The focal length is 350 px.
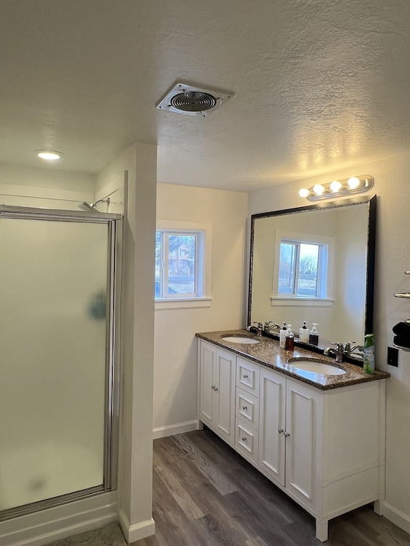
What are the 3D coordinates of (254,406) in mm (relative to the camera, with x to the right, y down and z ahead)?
(367, 1005, 2734)

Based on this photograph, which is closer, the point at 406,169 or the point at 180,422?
the point at 406,169

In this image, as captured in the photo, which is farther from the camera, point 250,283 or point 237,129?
point 250,283

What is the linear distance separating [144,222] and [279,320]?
5.83ft

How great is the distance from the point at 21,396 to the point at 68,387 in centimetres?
26

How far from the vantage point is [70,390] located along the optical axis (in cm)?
221

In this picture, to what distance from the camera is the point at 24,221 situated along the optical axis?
2.02 meters

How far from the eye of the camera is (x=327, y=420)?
2.17 meters

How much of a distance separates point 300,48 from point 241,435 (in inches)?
106

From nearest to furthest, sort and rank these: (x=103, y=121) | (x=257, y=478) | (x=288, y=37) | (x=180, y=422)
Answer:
(x=288, y=37), (x=103, y=121), (x=257, y=478), (x=180, y=422)

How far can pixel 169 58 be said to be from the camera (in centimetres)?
115

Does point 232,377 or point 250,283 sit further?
point 250,283

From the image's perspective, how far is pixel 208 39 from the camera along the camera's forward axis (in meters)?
1.04

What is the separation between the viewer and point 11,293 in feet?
6.61

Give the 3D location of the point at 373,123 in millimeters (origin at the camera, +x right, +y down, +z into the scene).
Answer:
(831, -738, 1734)

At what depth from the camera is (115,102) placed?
4.89ft

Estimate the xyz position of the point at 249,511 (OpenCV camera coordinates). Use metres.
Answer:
(0.29, 1.55, 2.39)

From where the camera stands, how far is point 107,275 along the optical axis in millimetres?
2263

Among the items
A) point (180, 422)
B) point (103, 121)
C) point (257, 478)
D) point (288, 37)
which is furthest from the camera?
point (180, 422)

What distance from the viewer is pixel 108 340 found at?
2272mm

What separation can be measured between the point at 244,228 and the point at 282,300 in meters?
0.88

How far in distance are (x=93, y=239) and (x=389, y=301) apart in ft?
6.44

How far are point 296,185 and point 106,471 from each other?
262cm
